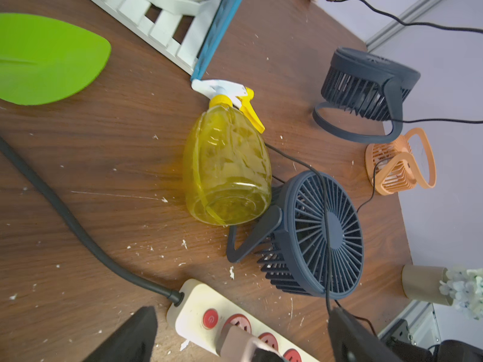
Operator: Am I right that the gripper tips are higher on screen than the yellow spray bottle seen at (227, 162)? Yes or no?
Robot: No
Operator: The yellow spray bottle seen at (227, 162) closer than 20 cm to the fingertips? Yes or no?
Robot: Yes
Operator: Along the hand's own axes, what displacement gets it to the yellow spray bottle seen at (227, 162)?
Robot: Left 1.1 cm, up 3.1 cm, forward 10.7 cm
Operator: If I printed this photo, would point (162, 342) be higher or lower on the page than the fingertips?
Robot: Lower
